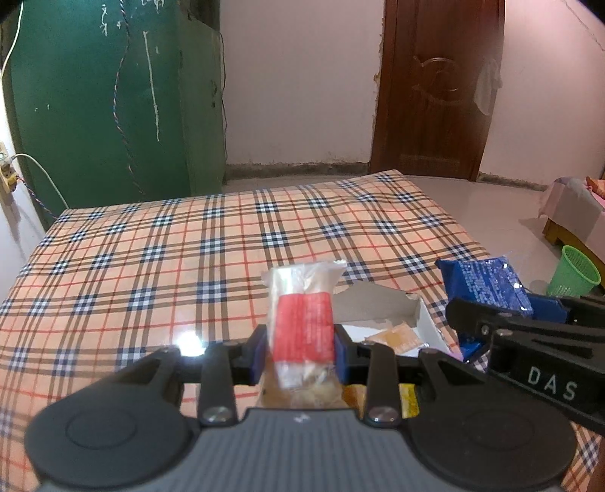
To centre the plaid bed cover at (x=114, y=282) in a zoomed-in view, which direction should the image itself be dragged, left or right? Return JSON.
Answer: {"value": "right"}
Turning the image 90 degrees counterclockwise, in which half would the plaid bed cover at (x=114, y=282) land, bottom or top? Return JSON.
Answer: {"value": "bottom"}
